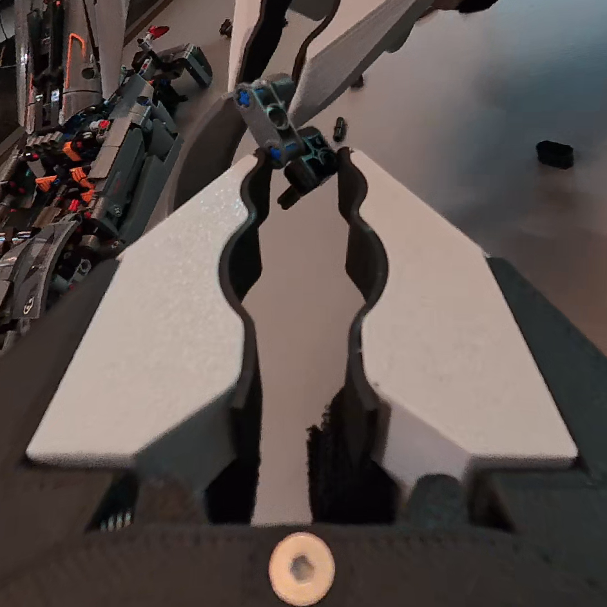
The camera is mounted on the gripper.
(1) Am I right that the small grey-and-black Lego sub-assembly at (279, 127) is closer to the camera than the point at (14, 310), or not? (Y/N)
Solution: Y.
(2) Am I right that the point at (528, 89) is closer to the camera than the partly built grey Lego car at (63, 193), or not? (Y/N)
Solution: Y.
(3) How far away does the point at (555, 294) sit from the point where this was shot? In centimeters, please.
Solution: Around 19.6 centimeters.
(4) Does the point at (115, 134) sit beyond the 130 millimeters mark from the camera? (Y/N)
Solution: Y.
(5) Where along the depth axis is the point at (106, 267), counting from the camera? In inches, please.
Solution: 3.6 inches or so.
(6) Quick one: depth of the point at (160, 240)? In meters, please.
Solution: About 0.098 meters.
